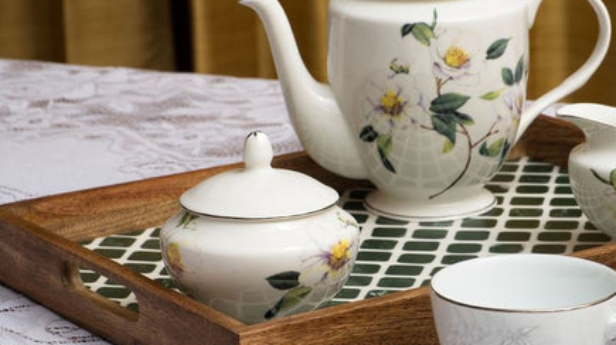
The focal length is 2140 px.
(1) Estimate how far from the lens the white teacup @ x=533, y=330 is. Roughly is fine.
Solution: 40 inches
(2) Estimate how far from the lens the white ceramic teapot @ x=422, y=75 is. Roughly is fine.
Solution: 51 inches
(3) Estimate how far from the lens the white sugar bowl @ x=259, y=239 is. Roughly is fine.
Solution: 44 inches
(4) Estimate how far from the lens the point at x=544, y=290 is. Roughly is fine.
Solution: 43 inches
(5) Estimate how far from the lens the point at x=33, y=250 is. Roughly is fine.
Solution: 48 inches
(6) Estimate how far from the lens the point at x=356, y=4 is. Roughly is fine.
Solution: 52 inches
